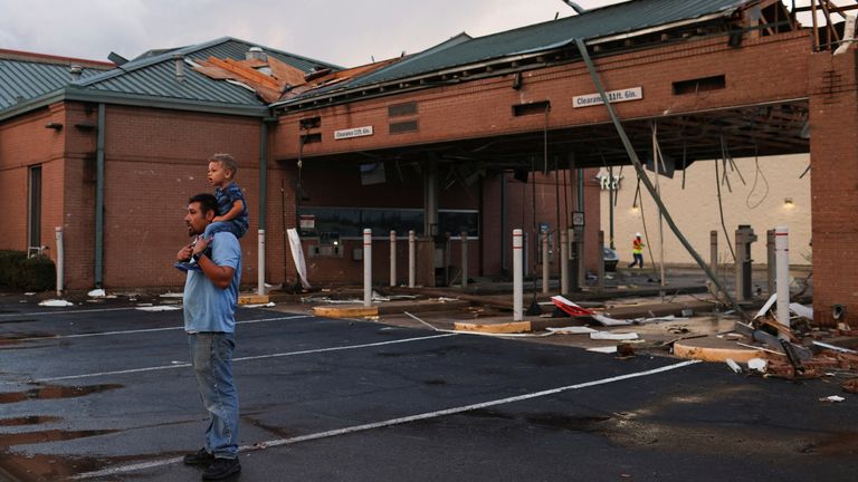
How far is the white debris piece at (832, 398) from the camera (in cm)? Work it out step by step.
Edge pixels: (820, 398), (845, 398)
True size ≈ 23.7 cm
Size in pixels = 845 - 820 = 25 px
Focal length ≈ 800 px
Depth = focal length · true size / size in pixels = 800 · 23.7 / 25 = 758.4 cm
